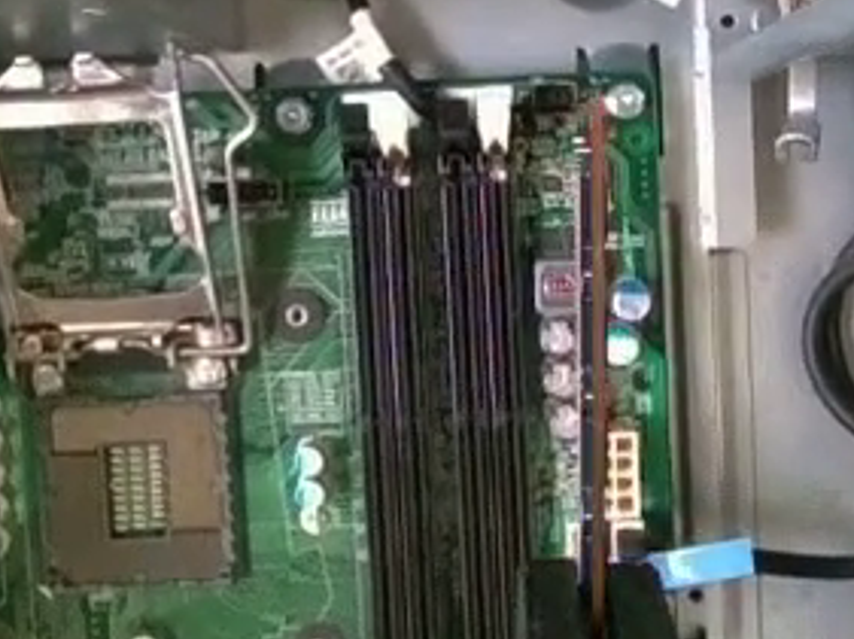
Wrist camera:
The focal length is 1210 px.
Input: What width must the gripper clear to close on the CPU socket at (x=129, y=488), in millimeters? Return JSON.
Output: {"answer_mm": 39}
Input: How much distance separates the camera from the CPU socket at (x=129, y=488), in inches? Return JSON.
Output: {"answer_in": 10.4}
